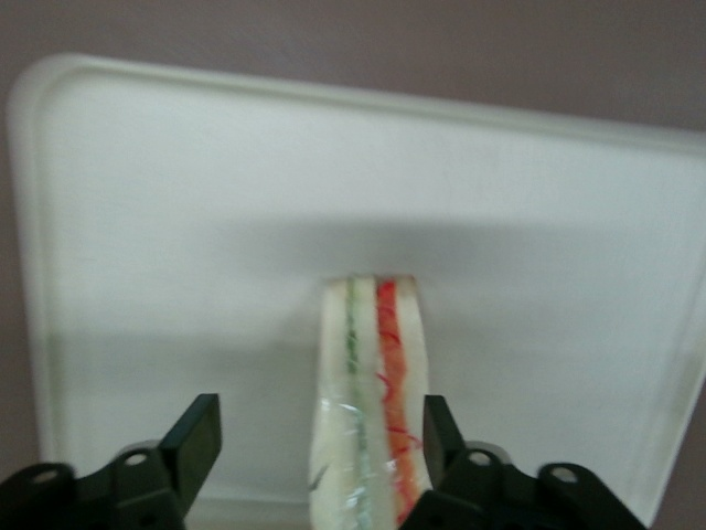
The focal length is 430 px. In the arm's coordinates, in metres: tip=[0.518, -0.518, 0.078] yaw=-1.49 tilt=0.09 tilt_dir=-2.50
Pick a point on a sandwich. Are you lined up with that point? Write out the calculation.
Sandwich: pixel (373, 375)
Where the gripper would land: (326, 345)
Offset right in the image ≈ 0.022 m
Offset up in the image ≈ -0.008 m
Image right, in the arm's axes = (cos(yaw), sin(yaw)) = (cos(-1.49), sin(-1.49)) = (0.081, -0.997)
Image up, in the arm's axes = (-sin(yaw), cos(yaw)) = (0.997, 0.081)
Move = offset right × image right + offset up × image up = 0.022 × (0.081, -0.997) + (-0.008) × (0.997, 0.081) = (-0.006, -0.023) m
Goal = tip + move = (0.518, -0.518) + (-0.006, -0.023) = (0.512, -0.541) m
Length of the move = √((-0.006)² + (-0.023)²) = 0.024 m
Lined up (within 0.02 m)? 0.024 ≥ 0.02, so no
